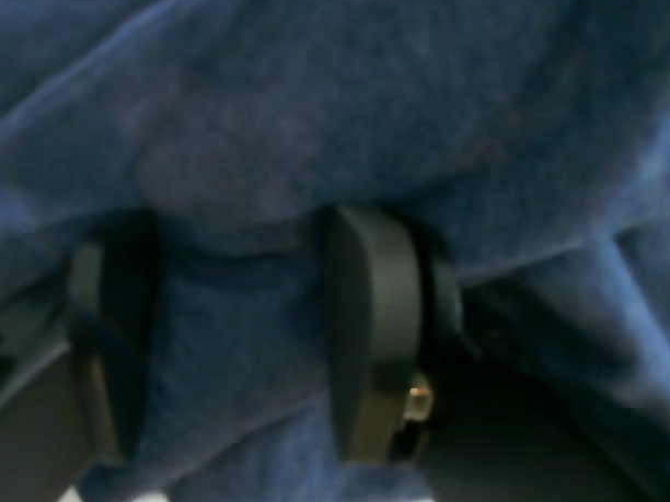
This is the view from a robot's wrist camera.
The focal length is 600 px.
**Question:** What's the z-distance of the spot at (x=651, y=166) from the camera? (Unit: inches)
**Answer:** 4.6 inches

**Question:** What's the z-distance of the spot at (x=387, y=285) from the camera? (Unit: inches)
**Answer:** 3.3 inches

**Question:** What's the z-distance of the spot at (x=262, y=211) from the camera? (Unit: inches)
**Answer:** 4.1 inches

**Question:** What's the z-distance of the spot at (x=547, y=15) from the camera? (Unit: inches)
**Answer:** 4.5 inches

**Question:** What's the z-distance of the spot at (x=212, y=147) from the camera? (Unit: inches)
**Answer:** 3.9 inches

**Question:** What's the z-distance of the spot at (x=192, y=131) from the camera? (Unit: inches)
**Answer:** 3.9 inches

